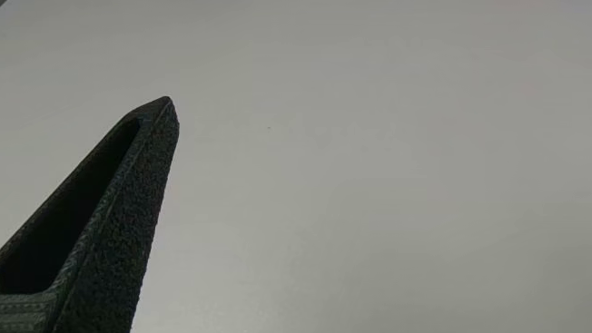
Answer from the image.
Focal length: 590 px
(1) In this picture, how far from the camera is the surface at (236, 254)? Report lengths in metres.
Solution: Around 0.267 m
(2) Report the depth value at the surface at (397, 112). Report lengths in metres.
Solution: Around 0.329 m
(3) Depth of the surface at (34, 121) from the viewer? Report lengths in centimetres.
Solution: Around 35.2 cm
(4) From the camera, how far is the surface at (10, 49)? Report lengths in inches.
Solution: Around 16.2 in
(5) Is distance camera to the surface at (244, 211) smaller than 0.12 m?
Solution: No
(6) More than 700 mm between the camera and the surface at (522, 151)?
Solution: No
